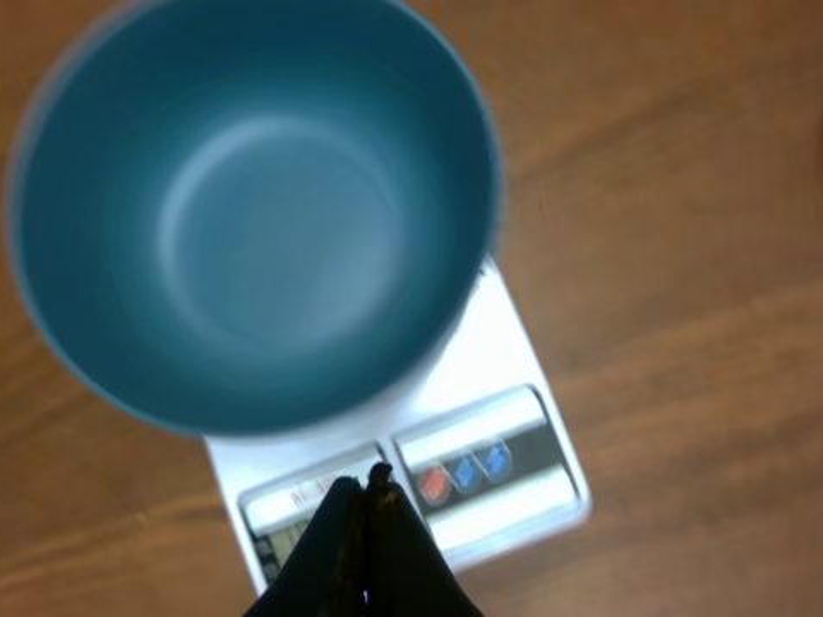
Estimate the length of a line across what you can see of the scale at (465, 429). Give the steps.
True size ≈ 15.1 cm
Edges: (230, 517), (547, 386)
Apparent size = sqrt((547 - 230)^2 + (517 - 386)^2) = 343 px
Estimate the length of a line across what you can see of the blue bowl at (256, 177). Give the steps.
True size ≈ 16.3 cm
Edges: (9, 217), (496, 217)
Apparent size = 496 - 9 = 487 px
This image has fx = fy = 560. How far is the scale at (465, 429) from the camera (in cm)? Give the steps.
Distance = focal length * true size / apparent size = 560 * 15.1 / 343 = 24.7 cm
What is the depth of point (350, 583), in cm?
6.7
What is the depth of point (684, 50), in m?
0.296
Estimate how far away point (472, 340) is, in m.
0.250
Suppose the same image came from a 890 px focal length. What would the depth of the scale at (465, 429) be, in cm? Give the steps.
Distance = focal length * true size / apparent size = 890 * 15.1 / 343 = 39.2 cm
